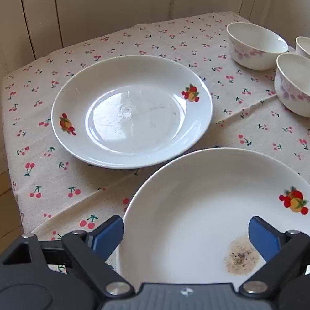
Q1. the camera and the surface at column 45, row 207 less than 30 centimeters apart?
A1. yes

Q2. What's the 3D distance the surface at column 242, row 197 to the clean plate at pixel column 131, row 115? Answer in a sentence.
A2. The distance from the surface at column 242, row 197 to the clean plate at pixel column 131, row 115 is 16.0 centimeters.

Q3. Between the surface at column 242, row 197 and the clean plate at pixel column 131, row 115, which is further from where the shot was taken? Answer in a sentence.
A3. From the camera's viewpoint, the farther of the clean plate at pixel column 131, row 115 and the surface at column 242, row 197 is the clean plate at pixel column 131, row 115.

